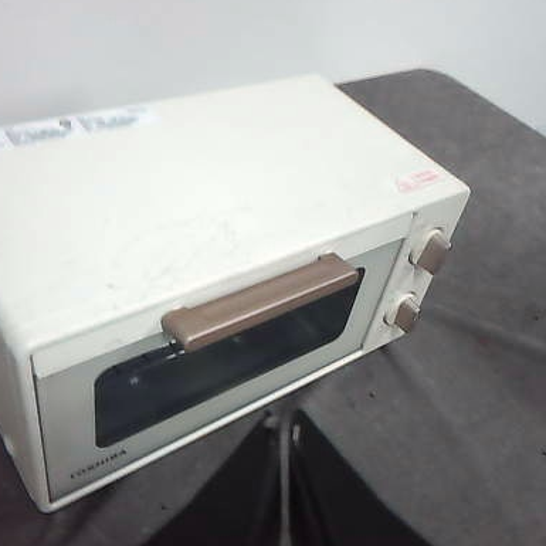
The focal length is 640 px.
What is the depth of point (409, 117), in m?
1.039
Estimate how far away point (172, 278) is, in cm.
37.7
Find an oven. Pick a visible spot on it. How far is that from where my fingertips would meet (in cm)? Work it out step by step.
Where the fingertips would meet: at (291, 430), depth ≈ 12.3 cm
Oven: at (175, 206), depth ≈ 42.6 cm
Ahead = object depth − fingertip depth = 42.6 − 12.3 = 30.3 cm
Right of the fingertips ≈ -7.4 cm
Down from the fingertips ≈ -7.6 cm
Total distance = √(ahead² + right² + down²) = √(30.3² + (-7.4)² + (-7.6)²) = 32.1 cm
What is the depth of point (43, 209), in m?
0.399
